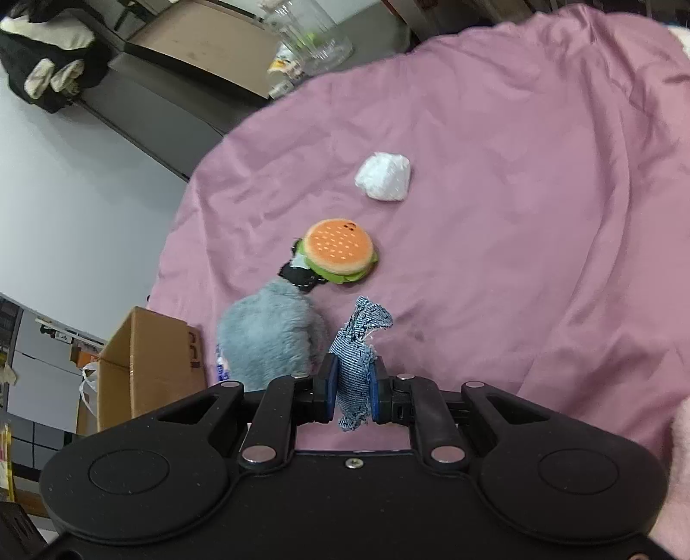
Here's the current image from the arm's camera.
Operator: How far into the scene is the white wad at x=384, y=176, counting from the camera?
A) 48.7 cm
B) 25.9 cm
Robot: B
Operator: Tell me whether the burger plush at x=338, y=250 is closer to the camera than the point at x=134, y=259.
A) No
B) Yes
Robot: B
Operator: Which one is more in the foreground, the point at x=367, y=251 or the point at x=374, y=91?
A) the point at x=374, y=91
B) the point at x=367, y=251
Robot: B
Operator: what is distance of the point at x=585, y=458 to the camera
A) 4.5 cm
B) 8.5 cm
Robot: A
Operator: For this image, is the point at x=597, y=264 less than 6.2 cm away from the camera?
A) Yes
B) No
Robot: B
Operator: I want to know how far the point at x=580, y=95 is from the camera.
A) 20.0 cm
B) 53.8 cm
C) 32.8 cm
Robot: A
